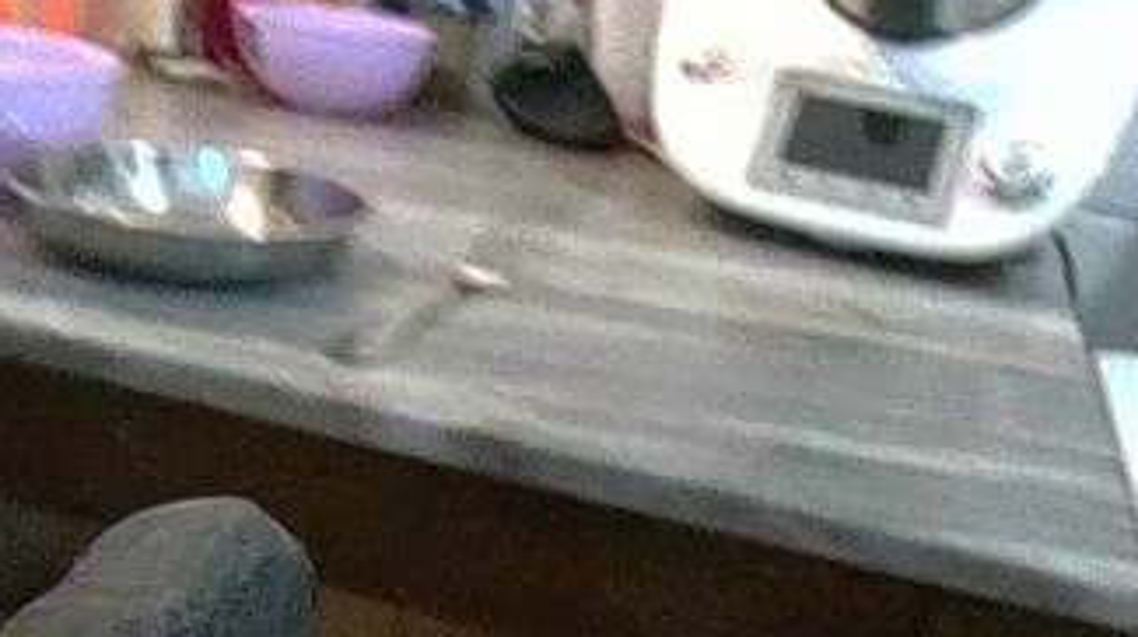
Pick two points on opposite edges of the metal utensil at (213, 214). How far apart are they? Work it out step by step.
Physical size ≈ 13.6 cm
Opposite edges: (24, 204), (356, 222)
Size in the image = sqrt((356 - 24)^2 + (222 - 204)^2) = 332 px
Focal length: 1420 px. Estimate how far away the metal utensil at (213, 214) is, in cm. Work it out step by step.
Distance = focal length * physical size / size in the image = 1420 * 13.6 / 332 = 58.2 cm
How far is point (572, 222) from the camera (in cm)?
78.0
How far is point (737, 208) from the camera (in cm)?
79.6
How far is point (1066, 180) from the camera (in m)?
0.770
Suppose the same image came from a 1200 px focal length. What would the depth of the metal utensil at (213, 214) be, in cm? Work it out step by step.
Distance = focal length * physical size / size in the image = 1200 * 13.6 / 332 = 49.2 cm
